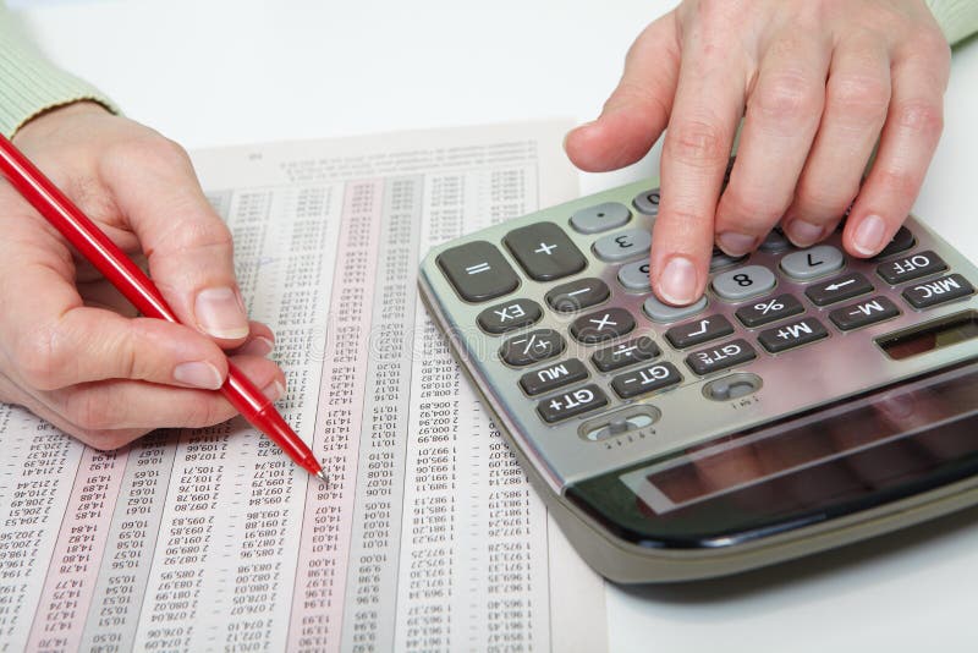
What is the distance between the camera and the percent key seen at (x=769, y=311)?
About 34.1 cm.

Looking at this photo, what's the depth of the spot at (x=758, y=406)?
About 32.0 cm.

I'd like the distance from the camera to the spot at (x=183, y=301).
About 33.9 cm.

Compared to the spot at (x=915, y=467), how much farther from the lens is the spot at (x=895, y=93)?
About 5.8 cm.

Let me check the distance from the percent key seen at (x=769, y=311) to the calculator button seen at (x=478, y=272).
About 7.0 cm.

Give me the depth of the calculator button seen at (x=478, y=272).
About 36.2 cm.

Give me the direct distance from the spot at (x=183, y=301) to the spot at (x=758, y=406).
About 13.0 cm.

